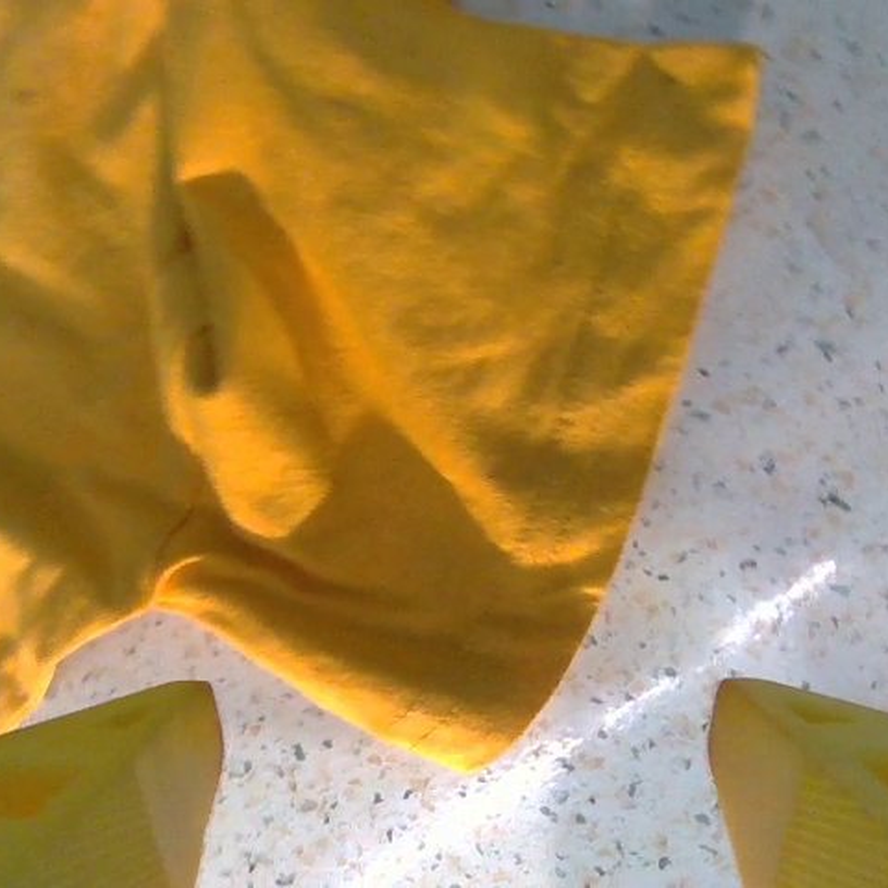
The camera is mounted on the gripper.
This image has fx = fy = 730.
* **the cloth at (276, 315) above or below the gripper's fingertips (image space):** Above.
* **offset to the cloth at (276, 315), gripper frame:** 0.039 metres left / 0.031 metres up / 0.080 metres forward.
